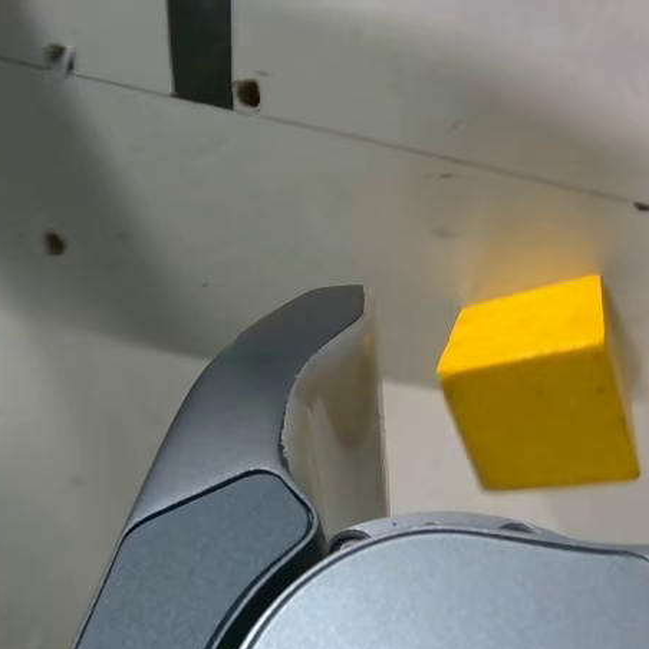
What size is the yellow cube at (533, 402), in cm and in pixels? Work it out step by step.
Real size ≈ 5.3 cm
Edges: (513, 295), (550, 485)
Size in pixels = √((550 − 513)² + (485 − 295)²) = 194 px
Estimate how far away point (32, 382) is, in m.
0.257
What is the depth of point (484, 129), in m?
0.143
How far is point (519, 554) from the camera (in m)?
0.057
